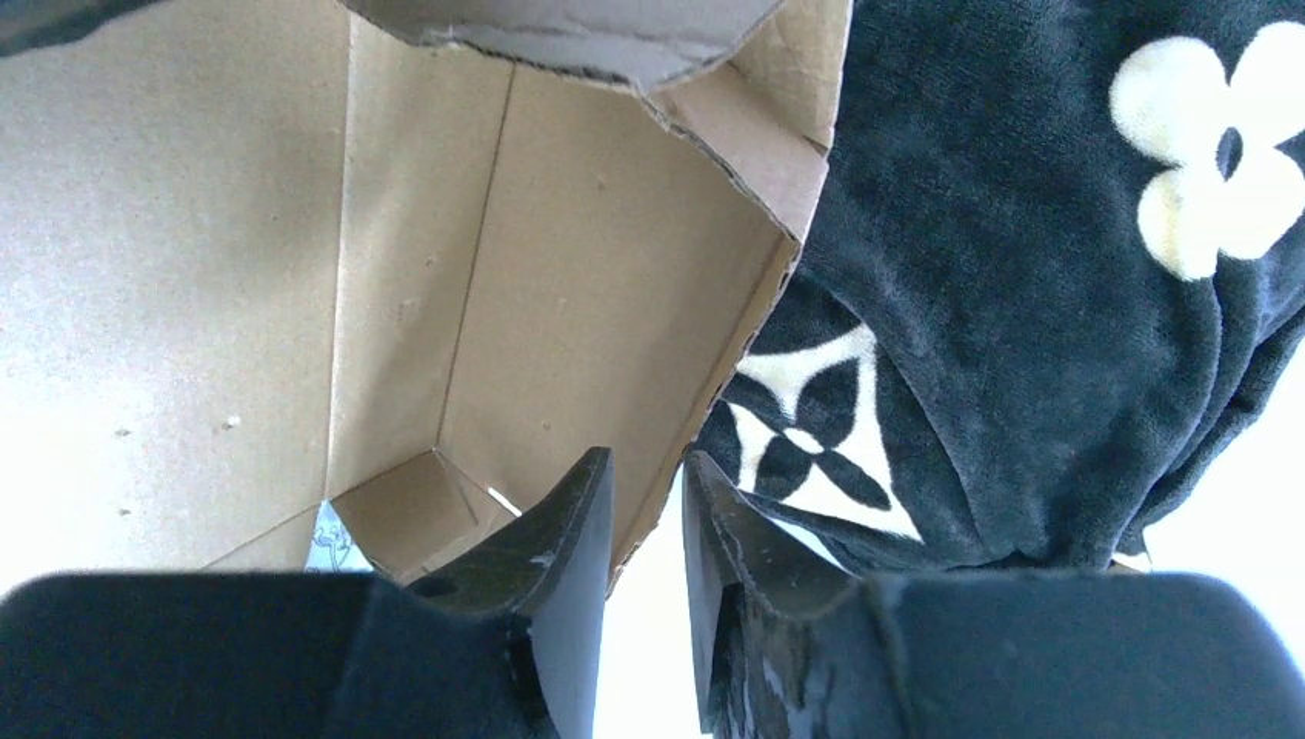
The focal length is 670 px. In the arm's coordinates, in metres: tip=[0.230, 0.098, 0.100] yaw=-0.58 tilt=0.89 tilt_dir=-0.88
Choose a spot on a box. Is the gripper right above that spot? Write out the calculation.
Box: at (377, 250)
Going straight down, the gripper lands at: (383, 243)
Error right in the image ≈ -0.003 m
Error up in the image ≈ -0.002 m
Image right, in the arm's axes = (cos(yaw), sin(yaw)) = (cos(-0.58), sin(-0.58)) = (0.836, -0.548)
Image up, in the arm's axes = (-sin(yaw), cos(yaw)) = (0.548, 0.836)
Move = error right × image right + error up × image up = -0.003 × (0.836, -0.548) + (-0.002) × (0.548, 0.836) = (-0.004, 0.000) m
Goal = tip + move = (0.230, 0.098) + (-0.004, 0.000) = (0.226, 0.098) m
Distance to move = √((-0.004)² + 0.000²) = 0.004 m
Lined up (within 0.02 m)? 0.004 < 0.02, so yes
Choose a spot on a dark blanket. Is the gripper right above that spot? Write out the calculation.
Dark blanket: at (1030, 334)
Going straight down, the gripper lands at: (383, 243)
Error right in the image ≈ 0.196 m
Error up in the image ≈ -0.132 m
Image right, in the arm's axes = (cos(yaw), sin(yaw)) = (cos(-0.58), sin(-0.58)) = (0.836, -0.548)
Image up, in the arm's axes = (-sin(yaw), cos(yaw)) = (0.548, 0.836)
Move = error right × image right + error up × image up = 0.196 × (0.836, -0.548) + (-0.132) × (0.548, 0.836) = (0.092, -0.218) m
Goal = tip + move = (0.230, 0.098) + (0.092, -0.218) = (0.322, -0.120) m
Distance to move = √(0.092² + (-0.218)²) = 0.237 m
Lined up (within 0.02 m)? 0.237 ≥ 0.02, so no
